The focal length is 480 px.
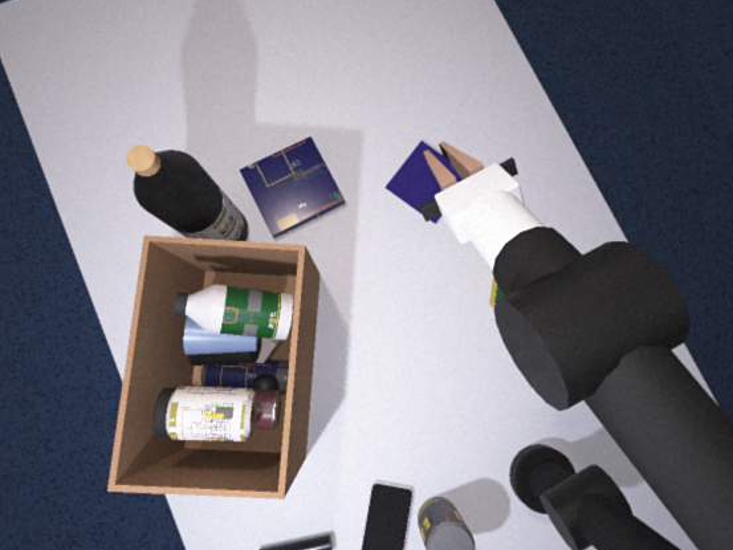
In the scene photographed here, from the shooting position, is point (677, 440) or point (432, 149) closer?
point (677, 440)

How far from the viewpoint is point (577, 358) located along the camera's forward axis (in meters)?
0.253

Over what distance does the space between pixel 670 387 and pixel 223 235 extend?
62.2 cm

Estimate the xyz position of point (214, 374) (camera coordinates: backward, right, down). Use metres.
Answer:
(-0.739, -0.231, 0.151)

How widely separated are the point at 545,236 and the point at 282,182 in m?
0.587

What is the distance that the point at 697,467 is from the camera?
245 mm

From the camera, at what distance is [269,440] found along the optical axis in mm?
775

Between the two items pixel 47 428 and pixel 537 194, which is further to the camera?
pixel 47 428

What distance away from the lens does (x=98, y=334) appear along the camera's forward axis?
60.24 inches

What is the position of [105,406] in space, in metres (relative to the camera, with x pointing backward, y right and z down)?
(-1.495, -0.796, 0.400)

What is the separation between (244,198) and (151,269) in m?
0.266

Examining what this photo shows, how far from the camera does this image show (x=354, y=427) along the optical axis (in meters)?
0.782

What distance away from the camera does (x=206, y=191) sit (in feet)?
2.002

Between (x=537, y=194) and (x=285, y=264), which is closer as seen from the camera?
(x=285, y=264)

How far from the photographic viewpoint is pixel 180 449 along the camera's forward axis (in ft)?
2.485

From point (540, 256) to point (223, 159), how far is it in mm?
684

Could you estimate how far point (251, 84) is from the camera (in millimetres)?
878
